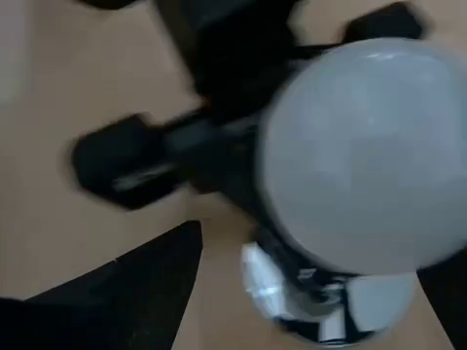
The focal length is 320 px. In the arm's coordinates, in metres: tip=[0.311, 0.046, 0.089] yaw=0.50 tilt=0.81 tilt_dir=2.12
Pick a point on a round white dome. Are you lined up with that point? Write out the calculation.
Round white dome: at (380, 140)
Going straight down, the gripper lands at: (305, 230)
Offset right in the image: about 0.014 m
Offset up in the image: about 0.005 m
Image right, in the arm's axes = (cos(yaw), sin(yaw)) = (cos(0.50), sin(0.50)) = (0.878, 0.479)
Image up, in the arm's axes = (-sin(yaw), cos(yaw)) = (-0.479, 0.878)
Move = offset right * image right + offset up * image up = 0.014 * (0.878, 0.479) + 0.005 * (-0.479, 0.878) = (0.010, 0.011) m
Goal = tip + move = (0.311, 0.046) + (0.010, 0.011) = (0.321, 0.057) m
Distance to move = sqrt(0.010^2 + 0.011^2) = 0.015 m
Lined up (within 0.02 m)? 0.015 < 0.02, so yes
